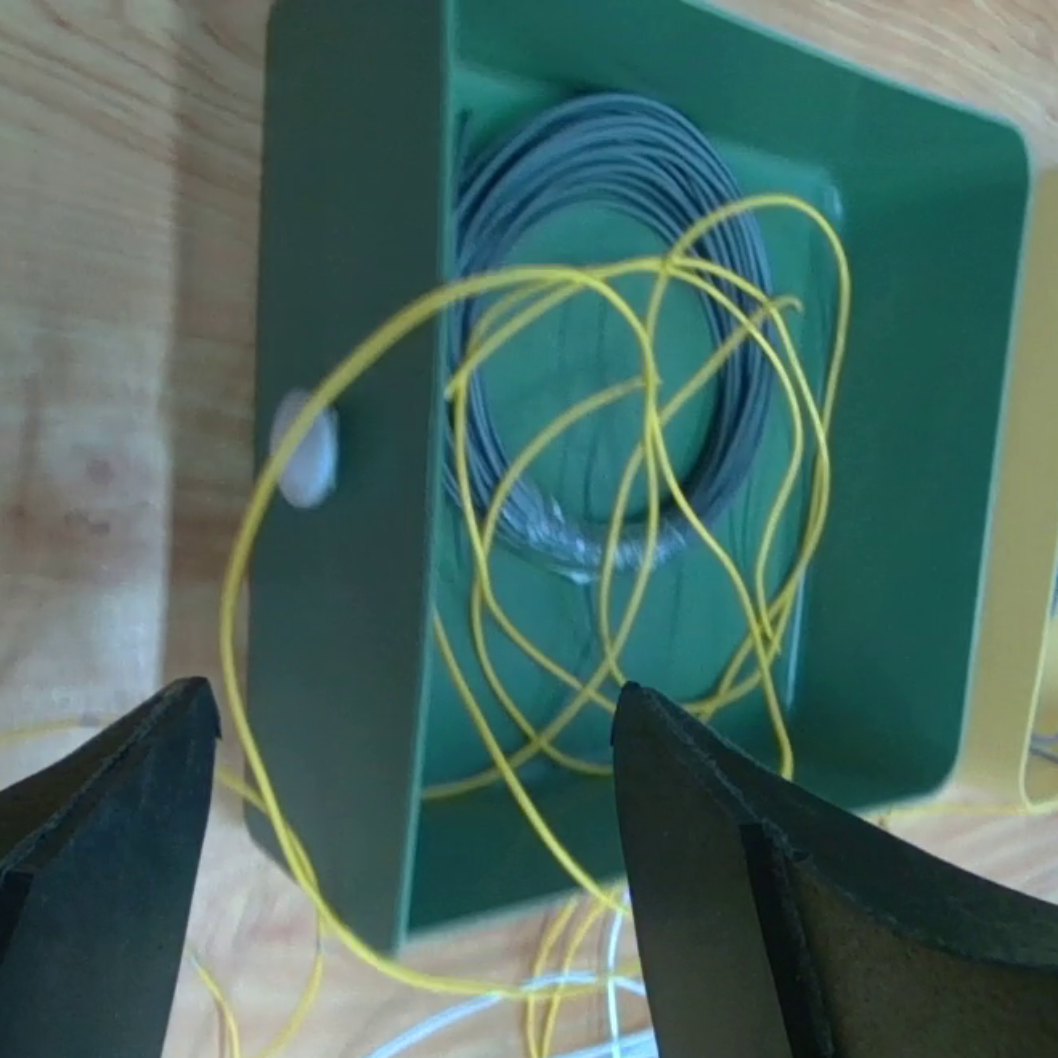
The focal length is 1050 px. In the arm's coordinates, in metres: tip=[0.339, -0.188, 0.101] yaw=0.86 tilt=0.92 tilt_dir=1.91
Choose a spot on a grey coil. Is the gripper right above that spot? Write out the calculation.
Grey coil: pixel (606, 357)
Going straight down, the gripper lands at: (181, 626)
Error right in the picture ≈ 0.118 m
Error up in the picture ≈ 0.064 m
Picture right, in the arm's axes = (cos(yaw), sin(yaw)) = (cos(0.86), sin(0.86)) = (0.652, 0.758)
Picture up, in the arm's axes = (-sin(yaw), cos(yaw)) = (-0.758, 0.652)
Move = error right × picture right + error up × picture up = 0.118 × (0.652, 0.758) + 0.064 × (-0.758, 0.652) = (0.028, 0.131) m
New position = tip + move = (0.339, -0.188) + (0.028, 0.131) = (0.367, -0.057) m
Length of the move = √(0.028² + 0.131²) = 0.134 m
Lined up (within 0.02 m)? 0.134 ≥ 0.02, so no
